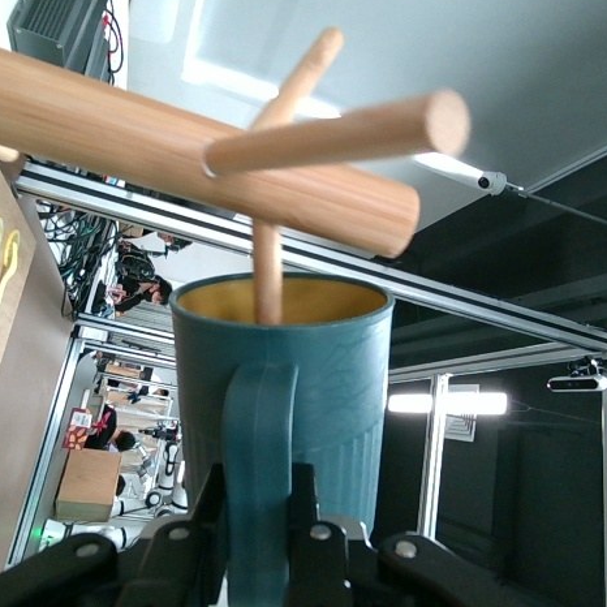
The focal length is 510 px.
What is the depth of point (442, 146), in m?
0.08
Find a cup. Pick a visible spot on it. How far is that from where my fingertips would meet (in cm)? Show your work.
Where the fingertips would meet: at (261, 491), depth ~ 16.4 cm
Cup: at (272, 396), depth ~ 13.4 cm
Forward = object depth - fingertip depth = 13.4 - 16.4 = -3.0 cm
Right of the fingertips ~ 0.5 cm
Down from the fingertips ~ -3.7 cm
Straight-line distance = sqrt(forward**2 + right**2 + down**2) = sqrt((-3.0)**2 + 0.5**2 + (-3.7)**2) = 4.8 cm
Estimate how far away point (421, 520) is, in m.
1.43
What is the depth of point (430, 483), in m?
1.45
